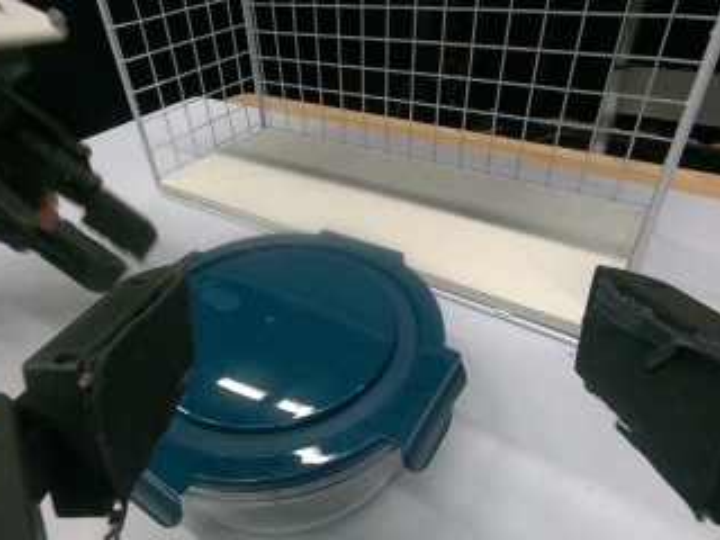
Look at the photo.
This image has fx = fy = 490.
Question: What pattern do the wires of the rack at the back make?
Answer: The wires cross each other to make a grid of rectangles.

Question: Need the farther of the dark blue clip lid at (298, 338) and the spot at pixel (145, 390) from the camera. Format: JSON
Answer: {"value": "dark blue clip lid at (298, 338)"}

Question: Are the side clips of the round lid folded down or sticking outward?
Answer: The clip nearest the right gripper finger is angled downward over the side of the container.

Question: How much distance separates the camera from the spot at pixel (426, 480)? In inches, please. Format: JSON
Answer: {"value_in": 8.9}

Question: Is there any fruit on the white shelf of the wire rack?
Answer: No, the shelf is empty.

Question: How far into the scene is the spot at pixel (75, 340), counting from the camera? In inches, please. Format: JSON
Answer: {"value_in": 2.6}

